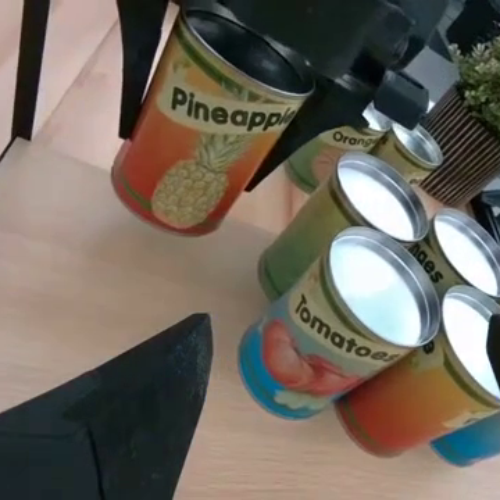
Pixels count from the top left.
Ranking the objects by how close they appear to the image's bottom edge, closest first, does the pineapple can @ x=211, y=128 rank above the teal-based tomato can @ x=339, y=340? no
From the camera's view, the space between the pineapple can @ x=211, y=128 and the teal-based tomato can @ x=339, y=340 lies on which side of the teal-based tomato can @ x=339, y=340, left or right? left
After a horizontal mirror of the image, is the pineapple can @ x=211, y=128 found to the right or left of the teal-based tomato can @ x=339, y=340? right
